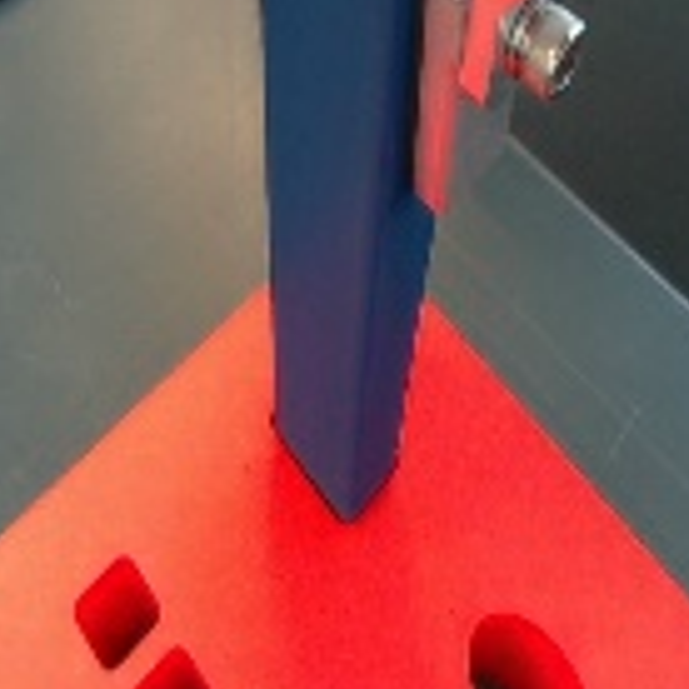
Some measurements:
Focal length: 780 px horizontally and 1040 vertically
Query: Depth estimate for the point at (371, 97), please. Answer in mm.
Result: It's 124 mm away.
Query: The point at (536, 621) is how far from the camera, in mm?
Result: The depth is 221 mm.
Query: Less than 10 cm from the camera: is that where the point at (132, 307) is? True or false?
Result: False.
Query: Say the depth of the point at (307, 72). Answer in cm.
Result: Somewhere near 13.4 cm.
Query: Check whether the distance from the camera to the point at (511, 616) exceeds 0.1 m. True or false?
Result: True.
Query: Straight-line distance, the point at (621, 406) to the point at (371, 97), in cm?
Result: Just about 21.2 cm.
